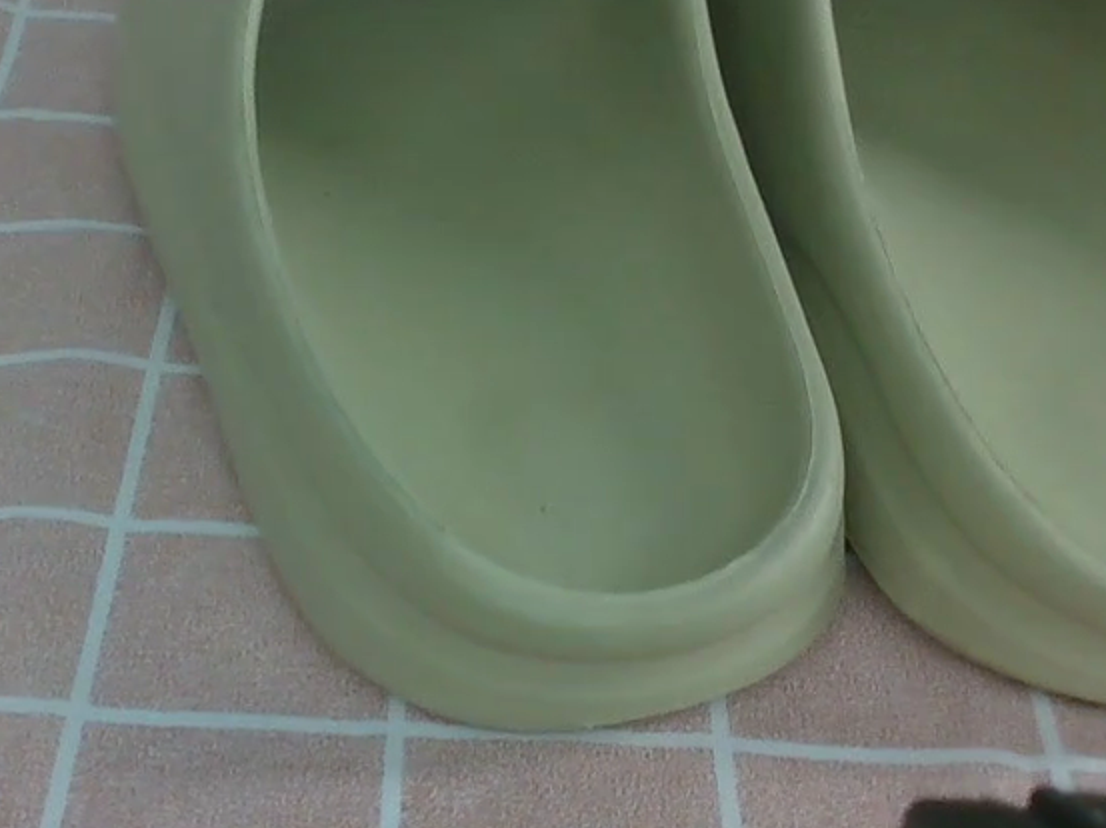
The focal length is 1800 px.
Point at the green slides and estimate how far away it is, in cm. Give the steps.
Pixel: (549, 253)
Opposite edges: (190, 339), (752, 180)
Size in the image = sqrt((752 - 190)^2 + (339 - 180)^2) = 584 px
True size: about 9.7 cm
Depth = focal length * true size / size in the image = 1800 * 9.7 / 584 = 29.9 cm
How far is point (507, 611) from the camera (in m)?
0.251
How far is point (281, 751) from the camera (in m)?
0.269
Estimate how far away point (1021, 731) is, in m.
0.267
